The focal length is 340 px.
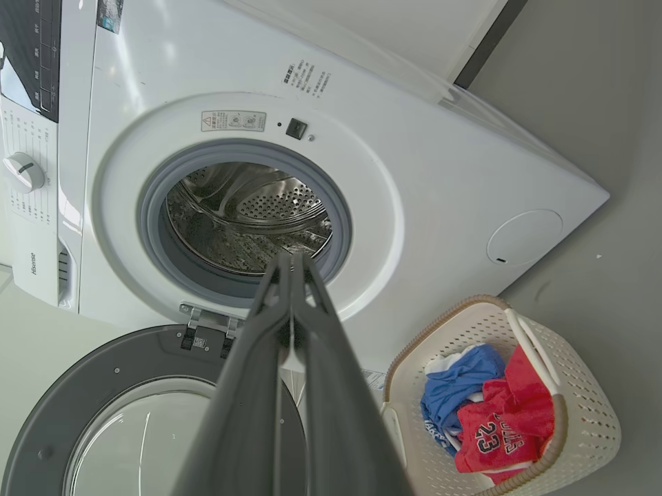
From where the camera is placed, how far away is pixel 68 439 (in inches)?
18.53

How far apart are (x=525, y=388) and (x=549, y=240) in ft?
0.779

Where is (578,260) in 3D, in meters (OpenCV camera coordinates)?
(0.383, 0.018, 0.575)

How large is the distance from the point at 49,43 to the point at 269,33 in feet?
0.814

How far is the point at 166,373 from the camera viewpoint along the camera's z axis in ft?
1.829

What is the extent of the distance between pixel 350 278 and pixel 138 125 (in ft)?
1.330

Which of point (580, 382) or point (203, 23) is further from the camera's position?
point (580, 382)

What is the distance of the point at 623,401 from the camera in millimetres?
464

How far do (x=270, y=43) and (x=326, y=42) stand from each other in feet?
0.261

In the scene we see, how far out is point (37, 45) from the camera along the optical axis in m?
0.331

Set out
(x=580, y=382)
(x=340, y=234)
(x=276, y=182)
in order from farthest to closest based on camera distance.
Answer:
(x=276, y=182), (x=340, y=234), (x=580, y=382)

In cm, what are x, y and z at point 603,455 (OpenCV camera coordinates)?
(31.4, 24.0, 42.0)

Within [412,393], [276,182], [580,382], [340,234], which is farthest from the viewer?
[276,182]

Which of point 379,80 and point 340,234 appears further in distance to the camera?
point 340,234

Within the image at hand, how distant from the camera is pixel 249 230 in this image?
95.6 cm

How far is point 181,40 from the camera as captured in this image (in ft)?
1.112

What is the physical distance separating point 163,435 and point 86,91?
0.520 m

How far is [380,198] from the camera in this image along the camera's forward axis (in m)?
0.510

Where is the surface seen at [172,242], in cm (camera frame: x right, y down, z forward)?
(-28.1, -1.1, 57.1)

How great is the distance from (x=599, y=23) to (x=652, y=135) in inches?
11.25

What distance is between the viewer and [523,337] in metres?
0.435

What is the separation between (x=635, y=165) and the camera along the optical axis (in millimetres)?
539
